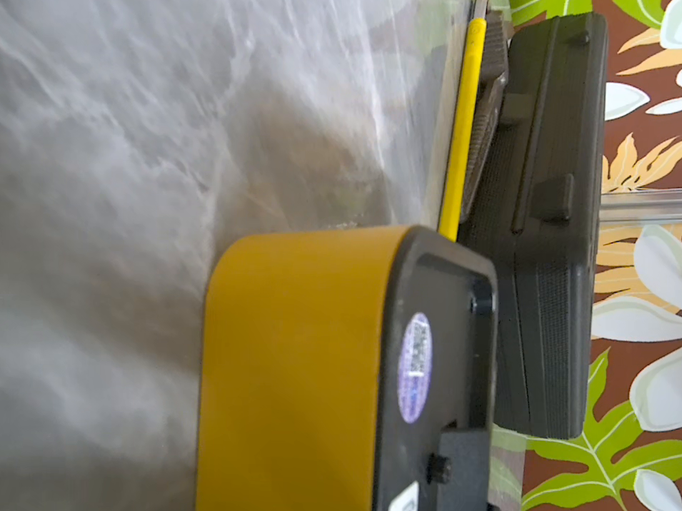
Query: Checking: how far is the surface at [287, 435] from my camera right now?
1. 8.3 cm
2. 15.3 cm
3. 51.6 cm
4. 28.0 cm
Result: 1.
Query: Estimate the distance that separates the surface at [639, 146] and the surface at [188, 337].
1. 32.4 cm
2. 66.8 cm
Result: 2.
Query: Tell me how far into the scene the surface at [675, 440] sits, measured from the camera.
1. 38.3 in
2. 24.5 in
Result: 2.
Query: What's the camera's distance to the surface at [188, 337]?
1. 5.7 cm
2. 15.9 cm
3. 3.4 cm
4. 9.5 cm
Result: 4.
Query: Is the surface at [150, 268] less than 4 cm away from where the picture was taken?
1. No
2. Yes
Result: 1.
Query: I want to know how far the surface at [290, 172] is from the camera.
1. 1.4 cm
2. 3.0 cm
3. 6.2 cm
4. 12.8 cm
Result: 4.
